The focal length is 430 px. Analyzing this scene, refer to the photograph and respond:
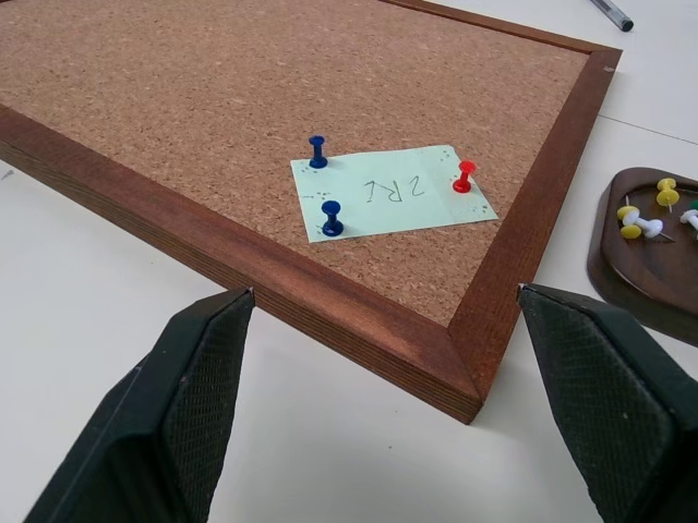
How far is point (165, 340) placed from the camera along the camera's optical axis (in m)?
0.073

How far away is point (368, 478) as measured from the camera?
115 millimetres

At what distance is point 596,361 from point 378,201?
11.0cm

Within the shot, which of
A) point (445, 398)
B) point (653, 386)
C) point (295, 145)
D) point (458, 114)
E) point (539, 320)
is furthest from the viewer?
point (458, 114)

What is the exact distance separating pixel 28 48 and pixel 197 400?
0.279 m

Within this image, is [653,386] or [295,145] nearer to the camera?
[653,386]

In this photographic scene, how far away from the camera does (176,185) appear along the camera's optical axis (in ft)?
0.561

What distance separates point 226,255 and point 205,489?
0.086m

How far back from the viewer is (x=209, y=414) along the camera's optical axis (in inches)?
2.94

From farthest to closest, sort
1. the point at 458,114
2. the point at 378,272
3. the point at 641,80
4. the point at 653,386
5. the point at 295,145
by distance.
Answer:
the point at 641,80 > the point at 458,114 > the point at 295,145 > the point at 378,272 > the point at 653,386

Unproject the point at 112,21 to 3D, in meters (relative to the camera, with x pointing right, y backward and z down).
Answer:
(-0.151, -0.276, -0.158)

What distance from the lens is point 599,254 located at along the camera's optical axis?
0.164m

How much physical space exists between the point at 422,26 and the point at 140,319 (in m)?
0.275

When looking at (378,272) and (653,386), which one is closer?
(653,386)

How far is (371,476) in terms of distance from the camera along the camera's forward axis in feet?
0.377

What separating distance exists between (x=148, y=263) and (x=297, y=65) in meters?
0.150

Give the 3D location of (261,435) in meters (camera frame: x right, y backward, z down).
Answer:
(-0.024, -0.121, 0.049)

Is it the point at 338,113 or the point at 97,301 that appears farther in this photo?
the point at 338,113

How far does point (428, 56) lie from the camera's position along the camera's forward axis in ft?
0.878

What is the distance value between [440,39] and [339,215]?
19.2 cm

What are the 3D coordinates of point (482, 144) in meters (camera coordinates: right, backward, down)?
(0.066, -0.204, -0.057)

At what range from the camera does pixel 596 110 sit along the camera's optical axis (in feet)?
0.746

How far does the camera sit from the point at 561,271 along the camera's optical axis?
6.73 inches
